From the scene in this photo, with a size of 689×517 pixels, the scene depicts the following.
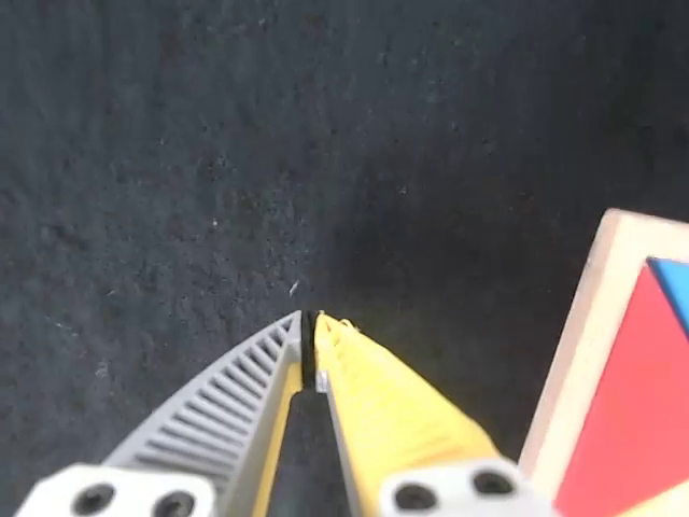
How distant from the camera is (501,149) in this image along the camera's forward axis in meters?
0.126

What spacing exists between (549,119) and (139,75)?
0.103m

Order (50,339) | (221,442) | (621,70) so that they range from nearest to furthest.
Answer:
1. (221,442)
2. (621,70)
3. (50,339)

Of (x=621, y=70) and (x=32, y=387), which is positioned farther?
(x=32, y=387)

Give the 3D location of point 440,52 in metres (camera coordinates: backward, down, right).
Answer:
(-0.120, -0.049, 0.026)

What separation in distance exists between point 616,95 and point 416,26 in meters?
0.053

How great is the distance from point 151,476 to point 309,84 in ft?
0.302

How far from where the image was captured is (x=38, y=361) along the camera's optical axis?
0.469 ft

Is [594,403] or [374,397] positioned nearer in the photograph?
[374,397]

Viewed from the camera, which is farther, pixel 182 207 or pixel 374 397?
pixel 182 207

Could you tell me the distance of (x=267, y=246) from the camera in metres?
0.133

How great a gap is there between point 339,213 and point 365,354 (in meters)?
0.039

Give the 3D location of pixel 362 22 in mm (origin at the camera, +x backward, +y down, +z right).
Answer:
(-118, -55, 7)

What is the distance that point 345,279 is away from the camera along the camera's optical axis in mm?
136

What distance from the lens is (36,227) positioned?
13.2 cm

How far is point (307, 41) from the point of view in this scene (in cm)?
11.9

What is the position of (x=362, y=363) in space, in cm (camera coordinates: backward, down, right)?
(-11.1, 2.5, 0.6)

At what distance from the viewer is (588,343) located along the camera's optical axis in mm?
133

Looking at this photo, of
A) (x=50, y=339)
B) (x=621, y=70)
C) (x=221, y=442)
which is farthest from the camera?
(x=50, y=339)

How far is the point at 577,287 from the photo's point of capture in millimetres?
135

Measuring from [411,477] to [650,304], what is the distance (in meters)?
0.094

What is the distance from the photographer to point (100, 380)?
0.473ft
